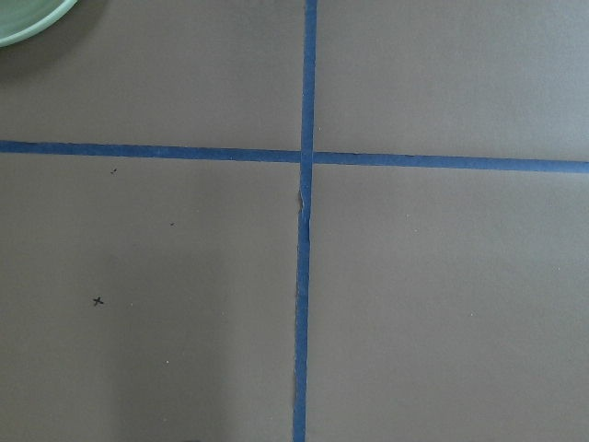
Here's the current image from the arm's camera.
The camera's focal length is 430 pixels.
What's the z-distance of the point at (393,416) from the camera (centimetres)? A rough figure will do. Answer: 35 cm, roughly.
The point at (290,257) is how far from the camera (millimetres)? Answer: It's about 355 mm away.
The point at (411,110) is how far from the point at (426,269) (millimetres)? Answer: Approximately 137 mm.
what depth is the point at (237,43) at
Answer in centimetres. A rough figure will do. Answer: The depth is 36 cm.
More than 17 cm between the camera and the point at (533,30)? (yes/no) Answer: yes
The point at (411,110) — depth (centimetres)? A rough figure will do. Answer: Roughly 37 cm.
